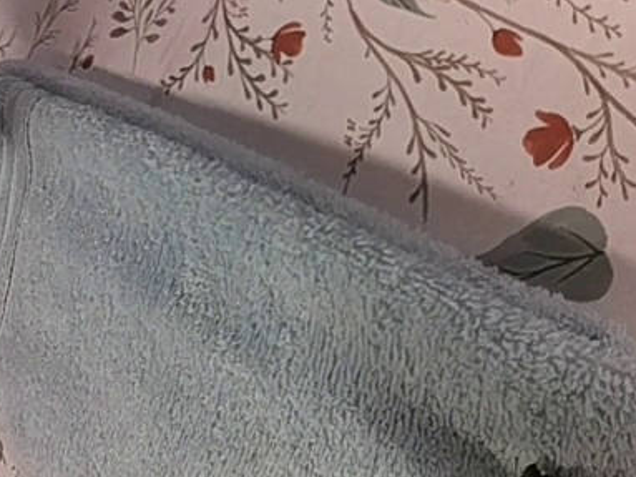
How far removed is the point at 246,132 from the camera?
156 millimetres

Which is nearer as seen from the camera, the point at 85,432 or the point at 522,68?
the point at 522,68

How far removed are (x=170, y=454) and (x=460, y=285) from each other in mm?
97

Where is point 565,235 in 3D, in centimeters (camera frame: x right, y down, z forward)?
(5.0, 0.0, 10.7)

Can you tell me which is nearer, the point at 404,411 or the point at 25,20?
the point at 404,411

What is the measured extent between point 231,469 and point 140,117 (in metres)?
0.11

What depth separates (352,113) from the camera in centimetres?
13.7

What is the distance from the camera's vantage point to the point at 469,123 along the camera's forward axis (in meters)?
0.12

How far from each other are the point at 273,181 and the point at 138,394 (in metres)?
0.07

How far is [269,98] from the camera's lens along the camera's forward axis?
152mm

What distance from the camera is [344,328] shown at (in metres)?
0.12

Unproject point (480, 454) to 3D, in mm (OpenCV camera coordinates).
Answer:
(30, 41, 98)

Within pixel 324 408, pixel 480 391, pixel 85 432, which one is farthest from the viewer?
pixel 85 432

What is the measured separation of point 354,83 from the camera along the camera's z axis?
137mm

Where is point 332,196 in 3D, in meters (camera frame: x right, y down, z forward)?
(0.004, -0.010, 0.134)

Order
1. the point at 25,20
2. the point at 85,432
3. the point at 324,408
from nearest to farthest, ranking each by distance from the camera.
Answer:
the point at 324,408 < the point at 85,432 < the point at 25,20

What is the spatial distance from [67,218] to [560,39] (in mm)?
159

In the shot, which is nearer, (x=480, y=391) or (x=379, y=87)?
(x=480, y=391)

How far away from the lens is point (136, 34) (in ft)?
0.63

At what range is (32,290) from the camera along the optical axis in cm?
19.7

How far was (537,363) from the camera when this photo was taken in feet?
0.29

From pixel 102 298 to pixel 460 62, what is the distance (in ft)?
0.41

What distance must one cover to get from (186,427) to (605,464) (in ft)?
0.34
